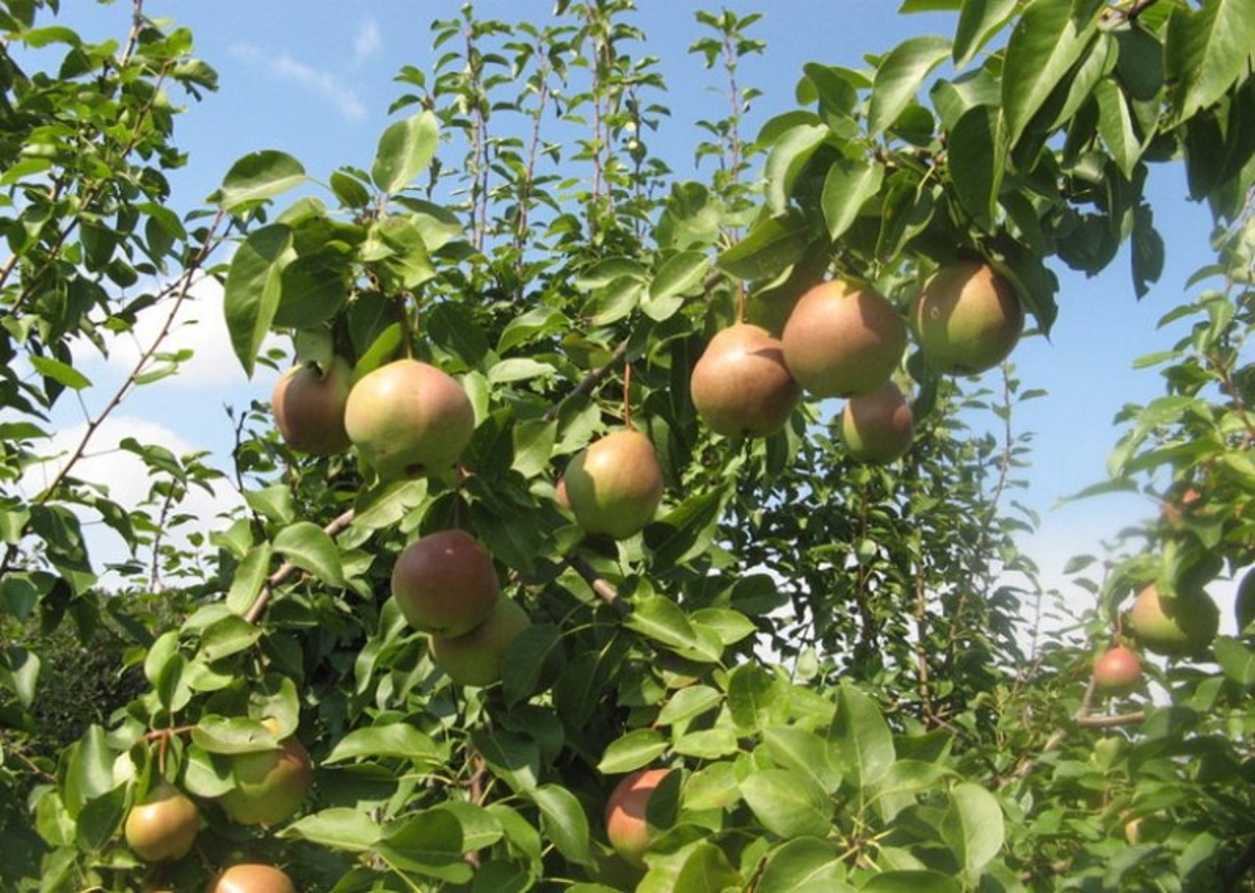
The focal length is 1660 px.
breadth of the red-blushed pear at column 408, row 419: 7.1cm.
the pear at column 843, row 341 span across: 6.7cm.
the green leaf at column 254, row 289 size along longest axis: 7.7cm.
